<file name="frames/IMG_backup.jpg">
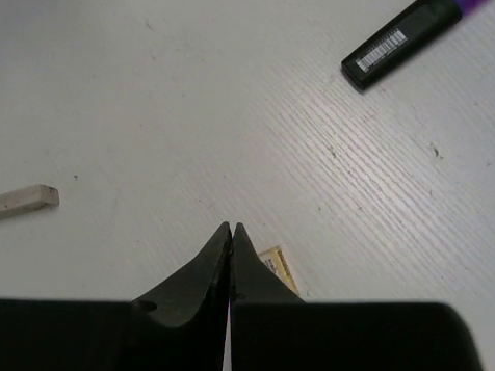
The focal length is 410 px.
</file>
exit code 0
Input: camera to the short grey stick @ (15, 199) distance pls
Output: 10.6 inches.
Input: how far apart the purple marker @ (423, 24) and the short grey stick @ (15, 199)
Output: 11.2 inches.
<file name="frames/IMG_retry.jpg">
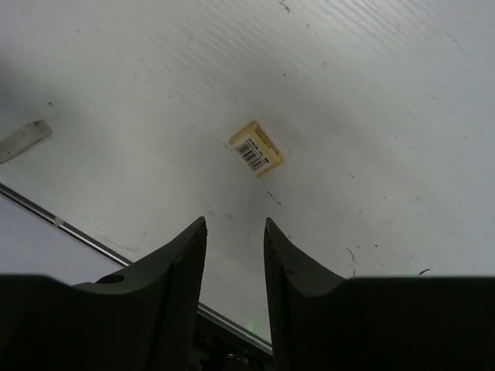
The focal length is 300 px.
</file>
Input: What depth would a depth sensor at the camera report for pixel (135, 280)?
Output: 2.9 inches.
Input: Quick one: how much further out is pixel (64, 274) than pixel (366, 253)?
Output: 2.6 inches.
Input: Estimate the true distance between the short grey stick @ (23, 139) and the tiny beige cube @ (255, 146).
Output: 6.5 inches.
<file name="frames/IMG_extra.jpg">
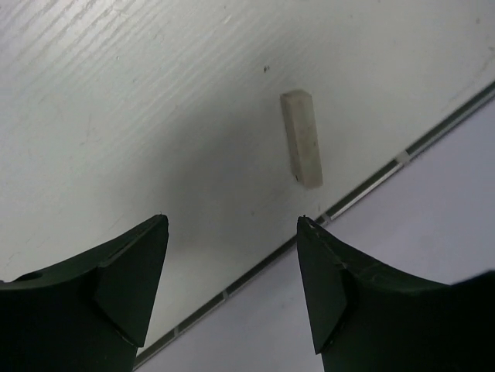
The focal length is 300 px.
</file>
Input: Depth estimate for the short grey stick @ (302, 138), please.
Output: 6.4 inches.
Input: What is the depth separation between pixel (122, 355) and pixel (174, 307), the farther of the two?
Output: 5.2 inches.
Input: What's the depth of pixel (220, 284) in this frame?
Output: 8.9 inches.
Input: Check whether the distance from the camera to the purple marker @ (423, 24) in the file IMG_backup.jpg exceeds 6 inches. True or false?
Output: True.
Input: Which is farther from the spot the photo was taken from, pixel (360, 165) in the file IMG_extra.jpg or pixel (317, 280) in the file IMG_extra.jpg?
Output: Pixel (360, 165) in the file IMG_extra.jpg.
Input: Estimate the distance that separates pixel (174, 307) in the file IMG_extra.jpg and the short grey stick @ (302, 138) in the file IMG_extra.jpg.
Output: 6.2 inches.
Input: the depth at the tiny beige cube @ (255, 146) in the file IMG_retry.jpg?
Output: 7.8 inches.
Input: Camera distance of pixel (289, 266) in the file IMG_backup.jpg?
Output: 9.9 inches.
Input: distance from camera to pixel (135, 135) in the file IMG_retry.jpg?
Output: 8.7 inches.
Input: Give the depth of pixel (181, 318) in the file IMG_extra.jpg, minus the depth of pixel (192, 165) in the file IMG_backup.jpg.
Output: -1.5 inches.
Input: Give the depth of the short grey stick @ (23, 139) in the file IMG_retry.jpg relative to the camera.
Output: 8.4 inches.
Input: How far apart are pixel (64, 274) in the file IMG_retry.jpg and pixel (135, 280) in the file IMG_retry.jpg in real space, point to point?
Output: 11.4 inches.
